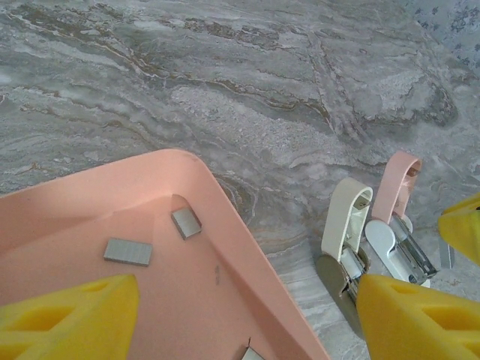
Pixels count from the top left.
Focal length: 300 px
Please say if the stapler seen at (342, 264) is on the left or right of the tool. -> right
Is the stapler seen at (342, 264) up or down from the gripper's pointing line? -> down
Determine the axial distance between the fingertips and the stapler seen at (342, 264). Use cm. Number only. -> 8.6
